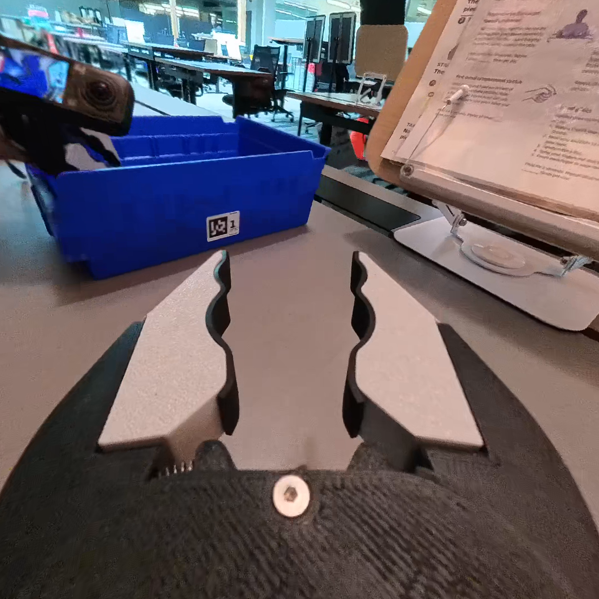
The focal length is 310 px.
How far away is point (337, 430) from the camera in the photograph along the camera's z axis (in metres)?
0.202

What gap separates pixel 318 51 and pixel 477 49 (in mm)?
2886

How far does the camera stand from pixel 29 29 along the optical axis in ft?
13.687

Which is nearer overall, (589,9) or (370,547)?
(370,547)

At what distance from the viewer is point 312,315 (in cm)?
28.3

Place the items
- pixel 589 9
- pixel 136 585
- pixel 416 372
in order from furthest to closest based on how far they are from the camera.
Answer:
pixel 589 9, pixel 416 372, pixel 136 585

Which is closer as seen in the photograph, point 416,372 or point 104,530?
point 104,530

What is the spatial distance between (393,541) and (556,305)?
1.266ft

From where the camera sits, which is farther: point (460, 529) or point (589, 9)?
point (589, 9)

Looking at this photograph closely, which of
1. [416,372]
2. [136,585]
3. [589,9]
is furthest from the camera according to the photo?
[589,9]

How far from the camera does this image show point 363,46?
1655mm

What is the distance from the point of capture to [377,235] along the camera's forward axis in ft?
1.408

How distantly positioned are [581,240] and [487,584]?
0.938 feet

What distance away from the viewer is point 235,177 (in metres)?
0.301

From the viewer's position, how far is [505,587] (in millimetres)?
44

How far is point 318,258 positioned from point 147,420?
1.018 feet

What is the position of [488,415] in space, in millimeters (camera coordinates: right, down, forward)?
(40, 24, 69)

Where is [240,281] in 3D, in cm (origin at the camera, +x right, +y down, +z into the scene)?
(-6.0, -2.1, 31.0)

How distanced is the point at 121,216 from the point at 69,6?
724.8 centimetres

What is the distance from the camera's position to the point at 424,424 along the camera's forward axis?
0.219 ft

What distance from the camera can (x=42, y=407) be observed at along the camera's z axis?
0.615 feet

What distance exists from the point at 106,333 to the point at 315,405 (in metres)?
0.168

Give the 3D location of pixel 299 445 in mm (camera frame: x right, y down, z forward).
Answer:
(0, 85, 191)
